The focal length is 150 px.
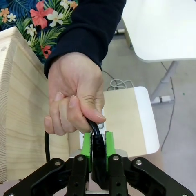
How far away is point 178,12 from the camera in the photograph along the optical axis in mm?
657

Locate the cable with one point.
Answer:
(96, 139)

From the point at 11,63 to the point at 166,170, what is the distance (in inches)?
55.80

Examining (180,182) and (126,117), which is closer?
(126,117)

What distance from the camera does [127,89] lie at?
441 mm

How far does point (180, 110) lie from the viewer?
4.360 ft

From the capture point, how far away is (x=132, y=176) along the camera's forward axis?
9.5cm

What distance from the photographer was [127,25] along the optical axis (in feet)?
2.047

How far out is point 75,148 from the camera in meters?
0.386

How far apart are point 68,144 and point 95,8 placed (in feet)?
1.117

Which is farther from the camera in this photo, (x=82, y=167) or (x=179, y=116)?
(x=179, y=116)

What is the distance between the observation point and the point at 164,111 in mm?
1347

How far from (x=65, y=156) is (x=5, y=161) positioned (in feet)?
0.763

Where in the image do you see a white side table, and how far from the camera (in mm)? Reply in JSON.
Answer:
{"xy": [169, 28], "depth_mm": 606}

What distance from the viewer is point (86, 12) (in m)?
0.264

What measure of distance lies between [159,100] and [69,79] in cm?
133.1

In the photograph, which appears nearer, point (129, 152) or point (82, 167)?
point (82, 167)

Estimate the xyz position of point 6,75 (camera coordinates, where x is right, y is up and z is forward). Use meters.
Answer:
(-0.109, 0.028, 0.151)

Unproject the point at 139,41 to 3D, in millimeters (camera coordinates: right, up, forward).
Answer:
(179, 244, 584)
